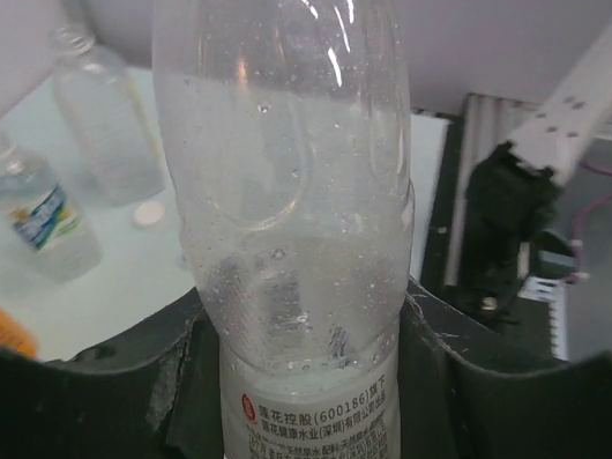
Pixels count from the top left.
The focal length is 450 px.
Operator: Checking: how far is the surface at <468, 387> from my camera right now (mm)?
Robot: 61 mm.
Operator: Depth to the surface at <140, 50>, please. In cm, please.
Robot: 87.6 cm.
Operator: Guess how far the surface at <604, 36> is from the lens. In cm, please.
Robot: 38.5 cm.
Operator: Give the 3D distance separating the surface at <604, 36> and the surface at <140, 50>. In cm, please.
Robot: 78.8 cm.
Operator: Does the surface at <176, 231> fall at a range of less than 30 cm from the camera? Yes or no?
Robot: No.
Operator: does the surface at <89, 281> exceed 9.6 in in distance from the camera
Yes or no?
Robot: Yes.
